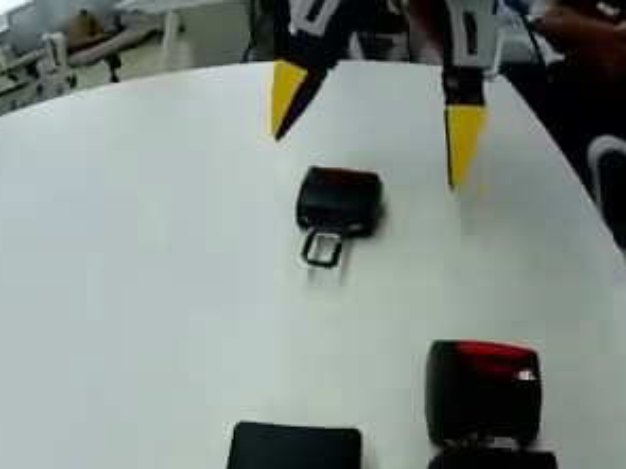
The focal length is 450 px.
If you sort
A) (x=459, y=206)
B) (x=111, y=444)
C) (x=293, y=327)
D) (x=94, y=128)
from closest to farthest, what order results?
(x=111, y=444), (x=293, y=327), (x=459, y=206), (x=94, y=128)

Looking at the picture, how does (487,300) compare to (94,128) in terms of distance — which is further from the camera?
(94,128)

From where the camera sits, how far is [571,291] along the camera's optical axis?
247 millimetres

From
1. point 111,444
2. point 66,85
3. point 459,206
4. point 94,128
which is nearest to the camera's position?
point 111,444

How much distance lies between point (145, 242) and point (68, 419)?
0.13 metres

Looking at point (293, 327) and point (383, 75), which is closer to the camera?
point (293, 327)

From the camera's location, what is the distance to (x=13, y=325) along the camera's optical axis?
23.6 centimetres

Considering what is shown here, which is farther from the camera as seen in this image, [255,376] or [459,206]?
[459,206]

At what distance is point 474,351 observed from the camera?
0.18 metres

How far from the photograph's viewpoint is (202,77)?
0.57 meters

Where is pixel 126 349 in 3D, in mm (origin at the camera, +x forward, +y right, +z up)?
(219, -99, -58)

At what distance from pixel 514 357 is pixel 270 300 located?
130 millimetres

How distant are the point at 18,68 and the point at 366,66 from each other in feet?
11.72

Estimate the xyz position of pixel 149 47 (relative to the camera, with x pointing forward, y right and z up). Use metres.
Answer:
(2.347, -0.878, 1.133)

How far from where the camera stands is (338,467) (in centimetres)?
14.0

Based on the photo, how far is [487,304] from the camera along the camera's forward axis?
238mm

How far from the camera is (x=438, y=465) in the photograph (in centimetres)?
14.0

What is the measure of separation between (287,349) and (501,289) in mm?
130

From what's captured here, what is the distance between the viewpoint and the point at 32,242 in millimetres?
302

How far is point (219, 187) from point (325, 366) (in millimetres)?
175

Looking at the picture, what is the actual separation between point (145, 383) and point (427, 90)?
0.43 metres

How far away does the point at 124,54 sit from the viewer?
235.0 centimetres

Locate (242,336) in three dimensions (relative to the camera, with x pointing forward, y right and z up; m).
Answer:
(0.223, -0.036, -0.052)
